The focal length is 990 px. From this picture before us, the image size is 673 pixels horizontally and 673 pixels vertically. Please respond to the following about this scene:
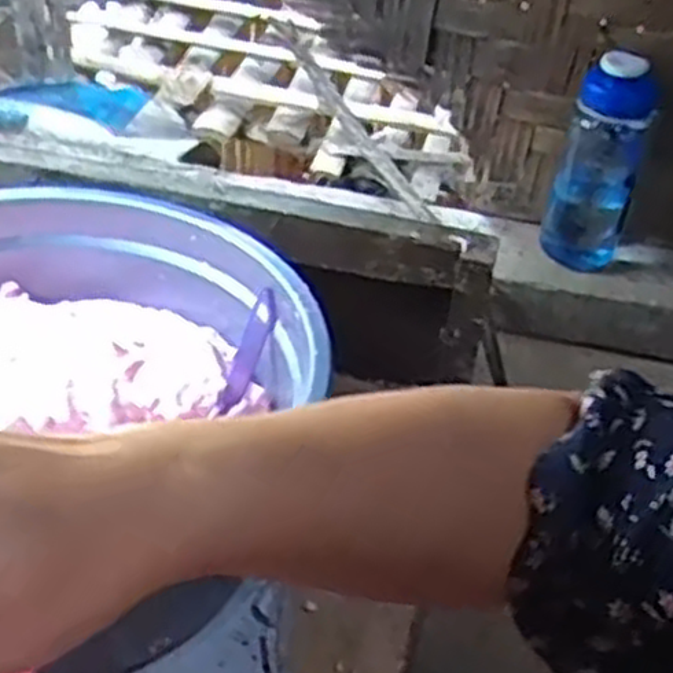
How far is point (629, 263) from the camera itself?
3.064ft

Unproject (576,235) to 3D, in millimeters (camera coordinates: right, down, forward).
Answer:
(227, -95, 931)

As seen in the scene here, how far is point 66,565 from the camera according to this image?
22.7cm

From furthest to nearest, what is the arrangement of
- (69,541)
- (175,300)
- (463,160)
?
(463,160) > (175,300) > (69,541)

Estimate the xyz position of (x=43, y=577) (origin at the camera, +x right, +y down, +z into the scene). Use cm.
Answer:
(-6.6, 5.4, 22.2)

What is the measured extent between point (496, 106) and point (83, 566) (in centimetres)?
78.5

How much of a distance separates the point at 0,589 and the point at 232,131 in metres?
0.912

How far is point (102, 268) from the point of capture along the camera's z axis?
0.874 metres

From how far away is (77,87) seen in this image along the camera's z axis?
3.429ft

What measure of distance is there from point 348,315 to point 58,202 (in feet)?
0.871

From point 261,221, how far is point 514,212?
283 mm

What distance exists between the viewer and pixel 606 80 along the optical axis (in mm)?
815

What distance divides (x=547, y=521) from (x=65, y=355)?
21.49 inches

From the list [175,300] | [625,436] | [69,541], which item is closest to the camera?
[69,541]

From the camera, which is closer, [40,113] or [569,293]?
[569,293]

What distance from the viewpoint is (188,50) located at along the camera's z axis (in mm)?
1202

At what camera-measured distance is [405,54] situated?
92.2 cm

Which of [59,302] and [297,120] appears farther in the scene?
[297,120]

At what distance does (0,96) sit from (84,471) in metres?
0.900

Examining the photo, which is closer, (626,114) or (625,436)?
(625,436)

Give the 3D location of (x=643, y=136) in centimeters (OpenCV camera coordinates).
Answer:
(26.9, -17.5, 86.5)

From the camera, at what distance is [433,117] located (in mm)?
1030

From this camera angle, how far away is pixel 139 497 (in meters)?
0.249
